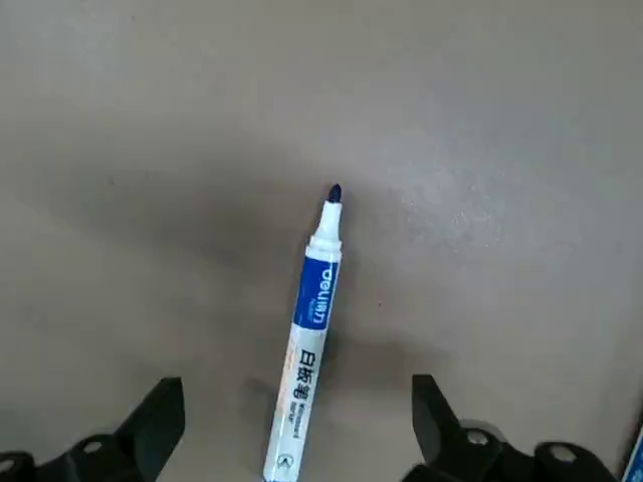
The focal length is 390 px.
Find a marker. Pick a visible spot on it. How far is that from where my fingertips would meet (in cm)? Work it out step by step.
Where the fingertips would meet: at (301, 379), depth ≈ 15.6 cm
Marker: at (306, 336), depth ≈ 15.8 cm
Forward = object depth − fingertip depth = 15.8 − 15.6 = 0.2 cm
Right of the fingertips ≈ 0.2 cm
Down from the fingertips ≈ -1.6 cm
Total distance = √(forward² + right² + down²) = √(0.2² + 0.2² + (-1.6)²) = 1.6 cm
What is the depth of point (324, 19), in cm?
15.4
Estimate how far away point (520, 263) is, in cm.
16.0
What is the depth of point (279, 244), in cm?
16.4
